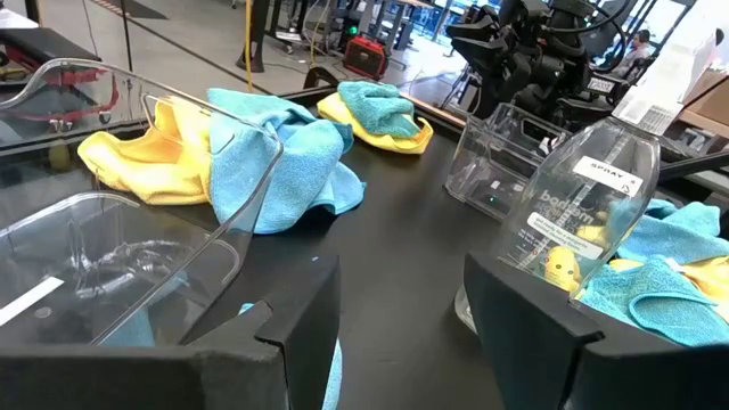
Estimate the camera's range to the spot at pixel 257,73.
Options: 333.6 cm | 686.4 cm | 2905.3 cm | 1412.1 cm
333.6 cm
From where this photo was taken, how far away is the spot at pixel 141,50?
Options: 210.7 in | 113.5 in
113.5 in
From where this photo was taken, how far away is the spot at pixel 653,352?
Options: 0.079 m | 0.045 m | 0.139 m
0.045 m
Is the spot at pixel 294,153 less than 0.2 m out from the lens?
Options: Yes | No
No
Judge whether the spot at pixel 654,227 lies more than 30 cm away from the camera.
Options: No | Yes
Yes
